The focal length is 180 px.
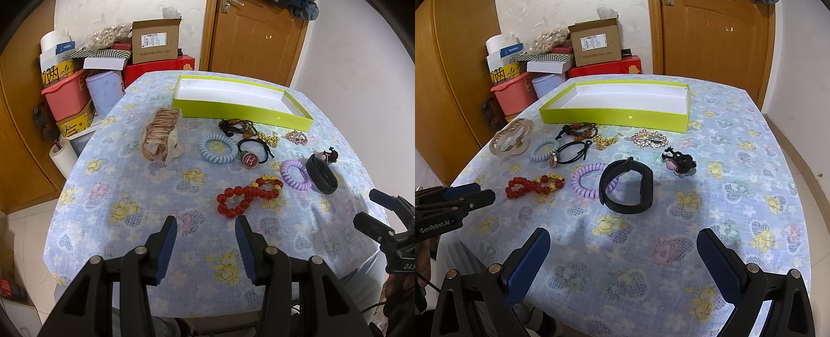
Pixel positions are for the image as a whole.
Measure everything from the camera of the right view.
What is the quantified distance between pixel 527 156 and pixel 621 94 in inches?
9.64

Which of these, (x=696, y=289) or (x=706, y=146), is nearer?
(x=696, y=289)

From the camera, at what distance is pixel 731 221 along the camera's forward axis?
151 mm

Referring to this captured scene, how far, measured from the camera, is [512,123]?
0.270 meters

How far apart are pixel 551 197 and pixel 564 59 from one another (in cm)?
83.3

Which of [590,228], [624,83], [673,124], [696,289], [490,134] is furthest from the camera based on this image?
[490,134]

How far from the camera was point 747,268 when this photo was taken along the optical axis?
0.189 ft

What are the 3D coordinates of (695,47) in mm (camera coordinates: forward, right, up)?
(833, 437, 741)

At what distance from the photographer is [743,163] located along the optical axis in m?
0.204

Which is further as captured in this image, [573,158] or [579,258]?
[573,158]

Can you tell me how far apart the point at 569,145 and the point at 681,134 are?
0.565 feet

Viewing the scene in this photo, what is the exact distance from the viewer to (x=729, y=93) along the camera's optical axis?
0.381 metres

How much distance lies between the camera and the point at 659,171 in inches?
8.22

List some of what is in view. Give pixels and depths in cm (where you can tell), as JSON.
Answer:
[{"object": "counter", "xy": [739, 188], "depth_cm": 17.8}, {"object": "black band", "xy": [628, 187]}]

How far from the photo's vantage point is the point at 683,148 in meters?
0.235

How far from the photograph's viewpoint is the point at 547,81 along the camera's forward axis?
0.777 m

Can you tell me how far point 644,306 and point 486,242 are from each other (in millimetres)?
187

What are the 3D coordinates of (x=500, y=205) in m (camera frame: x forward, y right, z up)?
(0.194, -0.164, -0.047)
